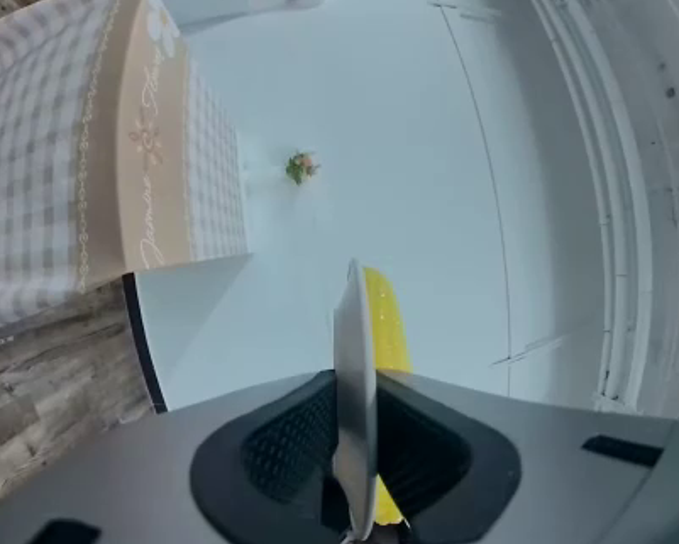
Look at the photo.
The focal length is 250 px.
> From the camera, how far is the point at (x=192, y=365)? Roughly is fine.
Around 1167 mm.
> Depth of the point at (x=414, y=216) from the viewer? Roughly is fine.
Around 1193 mm.
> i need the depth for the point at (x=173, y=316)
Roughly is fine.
Around 1133 mm.
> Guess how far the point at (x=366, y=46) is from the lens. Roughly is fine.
Around 1087 mm.
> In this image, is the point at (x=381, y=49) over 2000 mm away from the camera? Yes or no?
No.
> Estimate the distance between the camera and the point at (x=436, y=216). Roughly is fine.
Around 1202 mm.
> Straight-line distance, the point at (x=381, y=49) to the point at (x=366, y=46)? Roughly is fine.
Around 88 mm.
